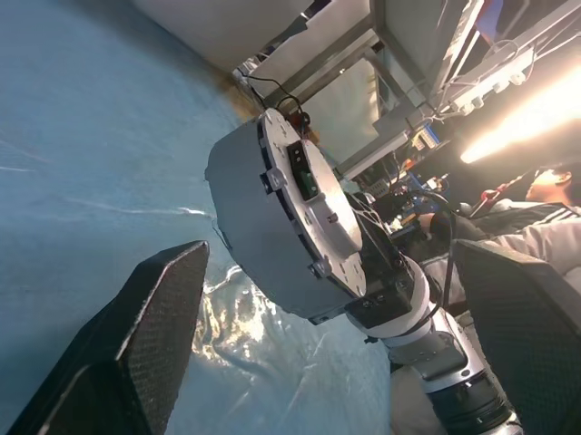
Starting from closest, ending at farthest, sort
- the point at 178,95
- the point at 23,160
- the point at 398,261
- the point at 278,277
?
the point at 278,277
the point at 23,160
the point at 398,261
the point at 178,95

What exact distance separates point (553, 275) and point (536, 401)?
25 millimetres

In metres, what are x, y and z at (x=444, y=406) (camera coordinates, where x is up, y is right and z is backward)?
(-0.166, 0.135, -0.315)

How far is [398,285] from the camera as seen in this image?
0.247 metres

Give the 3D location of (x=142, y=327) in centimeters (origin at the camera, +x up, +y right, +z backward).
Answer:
(-1.9, -2.7, -6.3)

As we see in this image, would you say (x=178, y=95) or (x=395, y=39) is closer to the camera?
(x=178, y=95)

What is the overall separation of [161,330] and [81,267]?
0.133 metres

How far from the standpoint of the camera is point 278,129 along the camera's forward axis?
0.511ft

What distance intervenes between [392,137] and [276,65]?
39.6 cm

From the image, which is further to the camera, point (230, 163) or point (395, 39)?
point (395, 39)

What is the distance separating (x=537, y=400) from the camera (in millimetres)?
69

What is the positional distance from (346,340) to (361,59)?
0.896 meters

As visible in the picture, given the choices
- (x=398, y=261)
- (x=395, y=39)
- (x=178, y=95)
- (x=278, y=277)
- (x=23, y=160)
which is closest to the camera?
(x=278, y=277)

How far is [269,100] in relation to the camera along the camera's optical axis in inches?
44.23

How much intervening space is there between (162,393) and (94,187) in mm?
193

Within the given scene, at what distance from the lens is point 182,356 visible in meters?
0.084

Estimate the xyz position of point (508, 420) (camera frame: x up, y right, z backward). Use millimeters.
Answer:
(-171, 185, -301)

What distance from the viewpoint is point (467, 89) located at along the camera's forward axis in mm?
954

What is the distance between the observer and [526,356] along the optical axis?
7.1 cm

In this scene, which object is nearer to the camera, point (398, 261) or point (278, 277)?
point (278, 277)

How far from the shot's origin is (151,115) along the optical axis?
368 millimetres

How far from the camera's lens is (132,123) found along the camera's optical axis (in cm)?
32.2

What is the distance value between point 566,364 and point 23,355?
168 mm
